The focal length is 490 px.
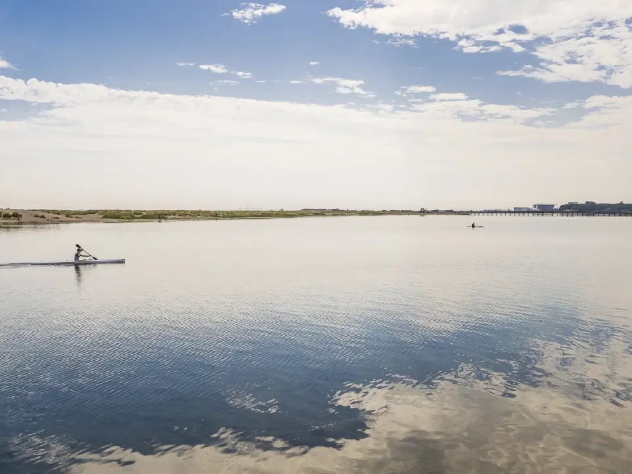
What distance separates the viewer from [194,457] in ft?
47.8

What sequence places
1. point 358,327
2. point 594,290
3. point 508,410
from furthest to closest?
1. point 594,290
2. point 358,327
3. point 508,410

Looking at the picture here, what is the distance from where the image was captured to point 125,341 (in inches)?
1062

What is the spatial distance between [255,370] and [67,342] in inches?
480

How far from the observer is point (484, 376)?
72.6ft

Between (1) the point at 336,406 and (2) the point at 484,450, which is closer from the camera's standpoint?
(2) the point at 484,450

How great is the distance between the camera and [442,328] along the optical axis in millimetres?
30638

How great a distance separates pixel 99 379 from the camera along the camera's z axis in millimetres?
20836

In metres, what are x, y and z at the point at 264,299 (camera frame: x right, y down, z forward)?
(-4.17, 5.12, 39.24)

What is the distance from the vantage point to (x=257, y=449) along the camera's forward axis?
598 inches

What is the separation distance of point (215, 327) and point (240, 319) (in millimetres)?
2525

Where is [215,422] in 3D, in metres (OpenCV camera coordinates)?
(-3.57, 6.58, 16.98)

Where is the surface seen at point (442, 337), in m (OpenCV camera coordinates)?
(7.24, 5.85, 28.69)

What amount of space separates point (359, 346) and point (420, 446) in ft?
36.3

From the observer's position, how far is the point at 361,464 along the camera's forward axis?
569 inches

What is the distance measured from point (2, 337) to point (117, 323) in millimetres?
6563

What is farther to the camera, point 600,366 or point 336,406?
point 600,366

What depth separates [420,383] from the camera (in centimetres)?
2123

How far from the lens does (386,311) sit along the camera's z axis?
35.5 meters

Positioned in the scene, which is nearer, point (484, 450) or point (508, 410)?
point (484, 450)

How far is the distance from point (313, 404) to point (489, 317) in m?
19.2

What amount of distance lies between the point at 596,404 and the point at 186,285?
35.2m

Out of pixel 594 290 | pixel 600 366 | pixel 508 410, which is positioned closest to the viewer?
pixel 508 410
